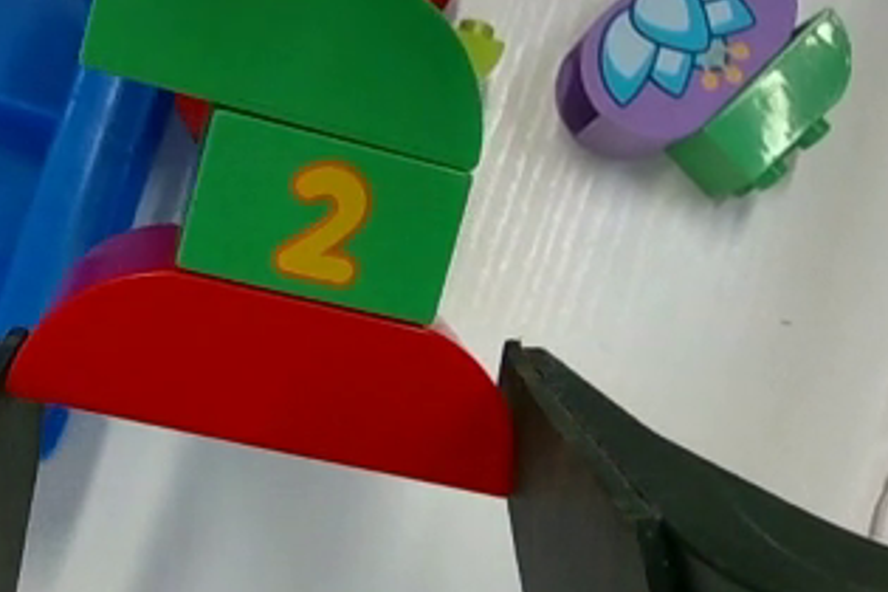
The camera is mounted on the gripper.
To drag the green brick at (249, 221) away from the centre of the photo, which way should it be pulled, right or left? left
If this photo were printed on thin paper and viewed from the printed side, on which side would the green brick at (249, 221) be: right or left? left
